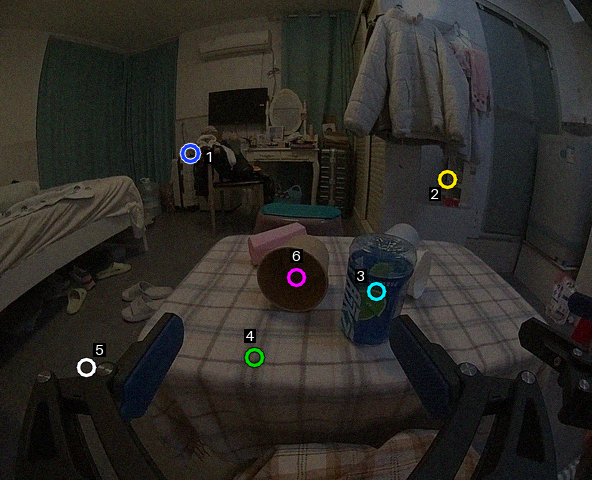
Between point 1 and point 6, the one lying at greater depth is point 1.
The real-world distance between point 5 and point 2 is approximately 220 centimeters.
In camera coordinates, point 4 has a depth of 24 centimeters.
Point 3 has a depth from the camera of 23 centimeters.
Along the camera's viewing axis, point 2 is 142 centimeters out.
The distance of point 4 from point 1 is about 321 centimeters.
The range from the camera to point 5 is 63 centimeters.
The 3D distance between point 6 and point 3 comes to 16 centimeters.
